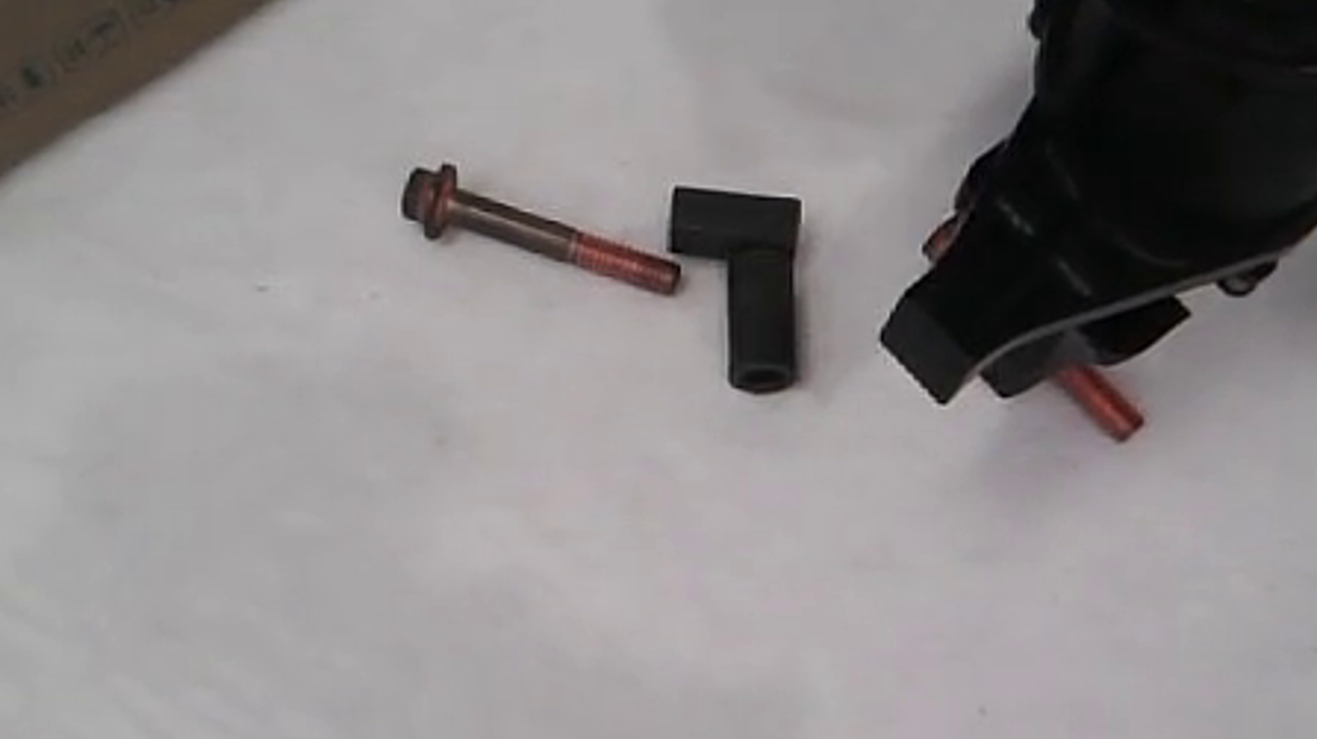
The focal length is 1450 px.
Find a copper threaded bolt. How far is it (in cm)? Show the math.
Pixel: (437, 201)
Endpoints: (404, 193), (634, 248)
Span in the image = √((634 − 404)² + (248 − 193)²) = 236 px
Physical span ≈ 6.1 cm
Depth = focal length × physical span ÷ span in the image = 1450 × 6.1 ÷ 236 = 37.5 cm
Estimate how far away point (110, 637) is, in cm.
34.9
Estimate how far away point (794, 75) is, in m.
0.407
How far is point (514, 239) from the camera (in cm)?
38.2
